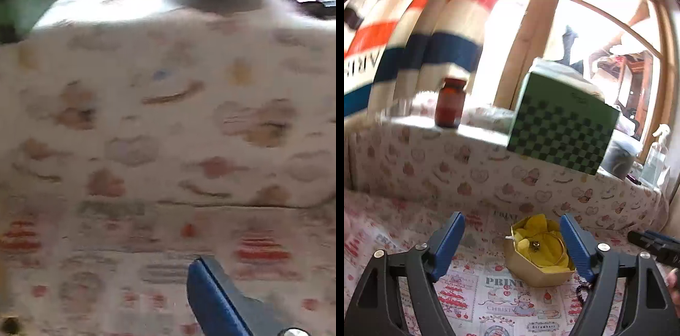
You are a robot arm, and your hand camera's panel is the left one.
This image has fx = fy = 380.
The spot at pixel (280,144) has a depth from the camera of 260 millimeters.
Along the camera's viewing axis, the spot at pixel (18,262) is 241 millimeters out.
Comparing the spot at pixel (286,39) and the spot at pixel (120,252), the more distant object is the spot at pixel (120,252).
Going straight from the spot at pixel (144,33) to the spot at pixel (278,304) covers 184 millimeters.
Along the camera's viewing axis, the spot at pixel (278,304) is 223 millimeters out.
